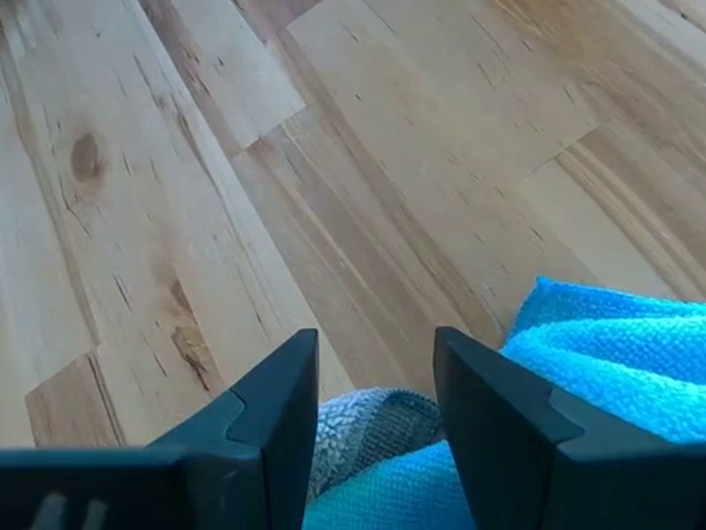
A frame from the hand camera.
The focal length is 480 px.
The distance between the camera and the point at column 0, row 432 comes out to 20.1 centimeters.
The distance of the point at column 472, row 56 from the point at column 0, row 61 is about 29.0 centimeters.
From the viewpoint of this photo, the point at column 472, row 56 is 19.8 centimeters away.
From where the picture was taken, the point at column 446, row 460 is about 12.7 centimeters away.
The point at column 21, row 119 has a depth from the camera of 26.6 centimeters.
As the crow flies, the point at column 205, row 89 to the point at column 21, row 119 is 12.2 centimeters.
